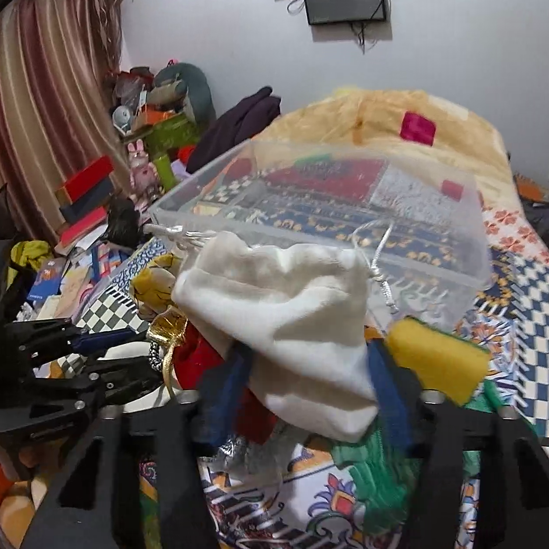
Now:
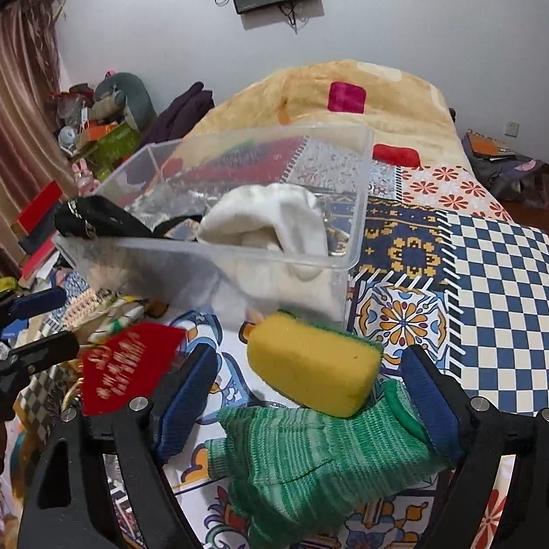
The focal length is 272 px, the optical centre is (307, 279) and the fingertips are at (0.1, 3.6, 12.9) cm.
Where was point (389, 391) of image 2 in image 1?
[489, 388]
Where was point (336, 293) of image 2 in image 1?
[456, 308]
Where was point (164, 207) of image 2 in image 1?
[257, 204]
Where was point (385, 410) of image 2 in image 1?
[485, 402]
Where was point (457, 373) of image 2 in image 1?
[522, 384]
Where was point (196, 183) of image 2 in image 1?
[284, 186]
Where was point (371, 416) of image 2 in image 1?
[475, 406]
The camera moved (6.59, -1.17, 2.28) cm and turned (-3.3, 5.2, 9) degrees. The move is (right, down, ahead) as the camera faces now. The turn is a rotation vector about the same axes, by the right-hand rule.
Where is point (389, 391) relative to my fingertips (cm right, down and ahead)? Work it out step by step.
Same point in image 1: (489, 388)
Lens distortion: too large to triangulate
Estimated depth ≈ 11.7 cm
Right of the camera ≈ 3.9 cm
Down from the camera ≈ 5.3 cm
Offset = (right, down, depth) - fingertips = (3.9, 5.3, 11.7) - (0.1, 3.6, 12.9) = (3.8, 1.7, -1.2) cm
If I closed now, would that point be between the fingertips? maybe
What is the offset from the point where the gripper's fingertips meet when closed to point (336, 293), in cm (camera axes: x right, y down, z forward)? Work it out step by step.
Same point in image 1: (456, 308)
Lens distortion: too large to triangulate
Estimated depth ≈ 12.6 cm
Right of the camera = (x - centre x) * depth / focal length = (336 - 307) * 12.6 / 272 = 1.3 cm
Down from the camera = (y - centre y) * depth / focal length = (293 - 279) * 12.6 / 272 = 0.6 cm
Offset = (right, down, depth) - fingertips = (1.3, 0.6, 12.6) - (0.1, 3.6, 12.9) = (1.2, -3.0, -0.3) cm
If I closed now, would that point be between the fingertips? no
